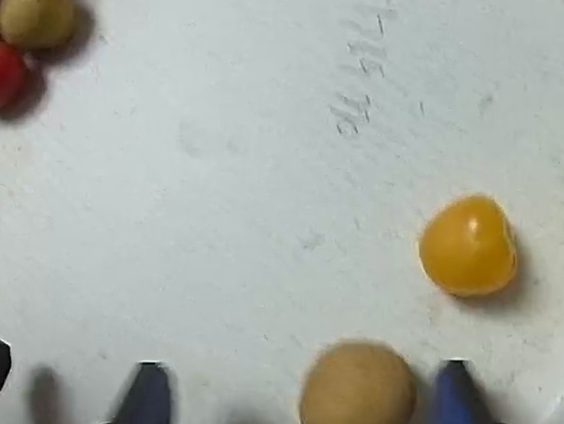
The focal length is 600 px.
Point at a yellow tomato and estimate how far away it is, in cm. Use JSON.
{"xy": [468, 244], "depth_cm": 12.3}
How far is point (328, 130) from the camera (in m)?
0.154
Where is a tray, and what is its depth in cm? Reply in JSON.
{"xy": [360, 12], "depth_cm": 16.1}
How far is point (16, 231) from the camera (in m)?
0.173
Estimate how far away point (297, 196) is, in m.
0.152
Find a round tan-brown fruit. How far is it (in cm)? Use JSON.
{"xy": [360, 389], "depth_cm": 11.8}
